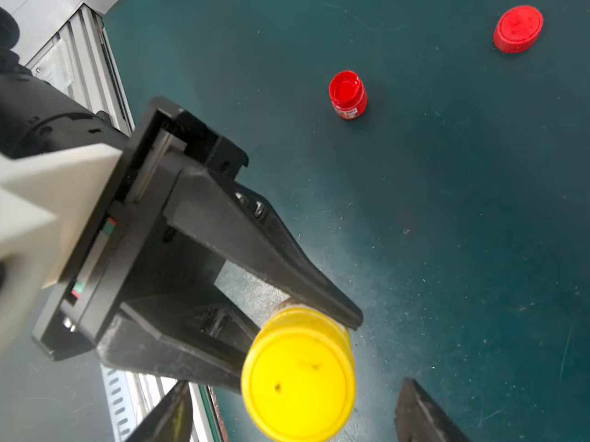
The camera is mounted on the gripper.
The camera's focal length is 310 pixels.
[request] The spot at x=336, y=314 and the spot at x=431, y=262: which of them is farther from the lens?
[reply] The spot at x=431, y=262
[request] How far off is the spot at x=416, y=388 from whoever took this picture?
[reply] About 0.090 metres
[request] Check whether the distance from the camera to the spot at x=411, y=193 is below 0.6 metres. (yes/no)
[reply] Yes
[request] Order the spot at x=411, y=363 and the spot at x=94, y=268 by distance to the camera: which is closest?
[reply] The spot at x=94, y=268
